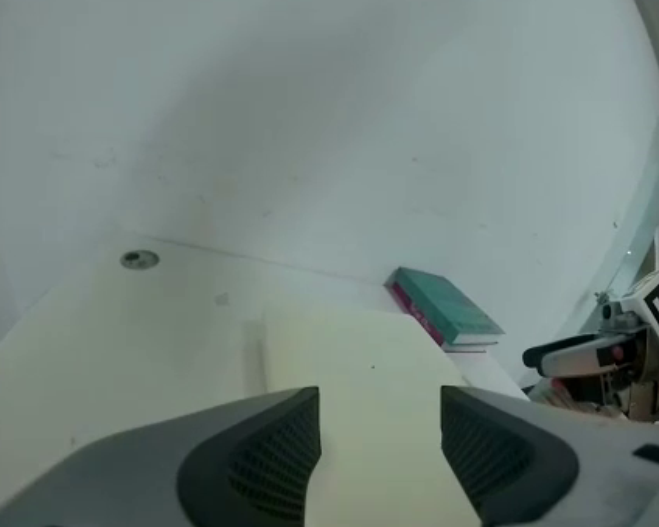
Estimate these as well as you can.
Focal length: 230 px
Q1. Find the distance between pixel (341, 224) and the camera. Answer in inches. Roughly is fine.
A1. ~20 in.

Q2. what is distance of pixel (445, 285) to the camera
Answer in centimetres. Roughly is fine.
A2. ~56 cm.

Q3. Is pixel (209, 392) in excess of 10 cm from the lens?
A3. Yes.

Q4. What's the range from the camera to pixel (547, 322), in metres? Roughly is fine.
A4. ~0.88 m.

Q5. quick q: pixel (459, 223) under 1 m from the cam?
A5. Yes.

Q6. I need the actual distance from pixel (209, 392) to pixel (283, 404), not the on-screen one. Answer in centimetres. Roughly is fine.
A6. ~22 cm.

